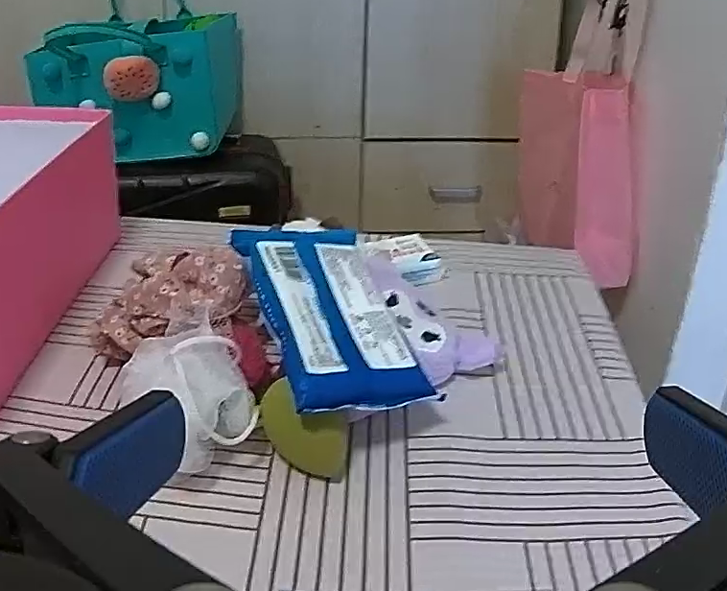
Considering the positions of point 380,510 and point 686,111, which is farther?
point 686,111

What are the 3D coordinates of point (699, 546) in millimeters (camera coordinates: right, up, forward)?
(34, -27, 65)

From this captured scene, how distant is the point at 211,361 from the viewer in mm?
352

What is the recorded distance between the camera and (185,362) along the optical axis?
0.35 metres

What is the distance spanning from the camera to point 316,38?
46.43 inches

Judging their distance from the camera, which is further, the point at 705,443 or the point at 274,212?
the point at 274,212

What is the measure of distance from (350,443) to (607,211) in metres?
0.59

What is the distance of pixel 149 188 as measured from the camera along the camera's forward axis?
1059 millimetres

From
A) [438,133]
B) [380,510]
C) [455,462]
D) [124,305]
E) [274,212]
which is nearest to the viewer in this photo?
[380,510]

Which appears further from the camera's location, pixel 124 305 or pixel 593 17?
pixel 593 17

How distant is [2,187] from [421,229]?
92.4 centimetres

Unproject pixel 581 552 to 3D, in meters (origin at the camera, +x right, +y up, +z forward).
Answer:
(0.103, -0.125, 0.318)

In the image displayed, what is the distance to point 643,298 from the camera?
834 millimetres

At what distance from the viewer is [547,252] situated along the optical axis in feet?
1.96

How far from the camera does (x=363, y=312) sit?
0.40 m

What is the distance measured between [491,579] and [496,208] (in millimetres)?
1123

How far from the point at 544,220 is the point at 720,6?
45.8 centimetres

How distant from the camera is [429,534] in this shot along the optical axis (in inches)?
12.95

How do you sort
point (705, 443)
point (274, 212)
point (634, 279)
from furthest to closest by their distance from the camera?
point (274, 212) > point (634, 279) > point (705, 443)

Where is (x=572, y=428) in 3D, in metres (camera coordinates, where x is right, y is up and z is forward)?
(0.120, -0.079, 0.400)

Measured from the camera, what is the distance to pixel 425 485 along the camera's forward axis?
14.10 inches

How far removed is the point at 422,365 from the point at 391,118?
0.92m

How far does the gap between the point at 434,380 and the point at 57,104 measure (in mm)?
858
